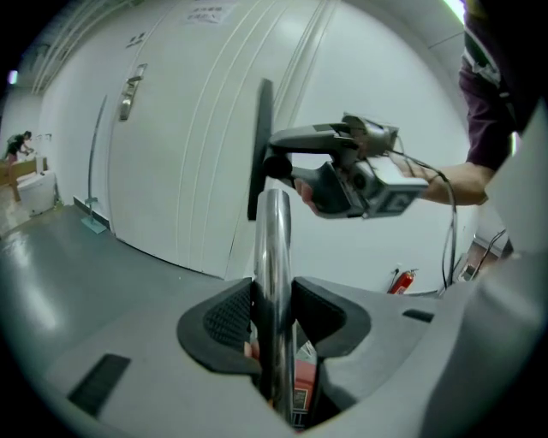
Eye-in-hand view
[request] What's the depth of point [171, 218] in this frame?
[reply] approx. 56.3 cm
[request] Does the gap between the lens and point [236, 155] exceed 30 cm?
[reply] yes
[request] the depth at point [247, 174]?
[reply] approx. 53.2 cm
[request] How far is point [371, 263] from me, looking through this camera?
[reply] approx. 77.8 cm
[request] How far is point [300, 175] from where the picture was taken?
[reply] approx. 20.9 cm
